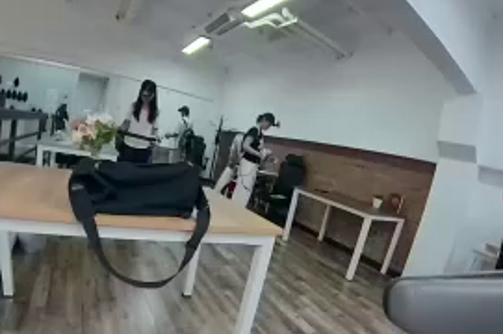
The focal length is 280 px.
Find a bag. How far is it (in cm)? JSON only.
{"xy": [101, 186], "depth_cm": 75.9}
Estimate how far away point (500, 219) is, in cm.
210.3
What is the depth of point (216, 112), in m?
6.411
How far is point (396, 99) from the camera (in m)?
3.059
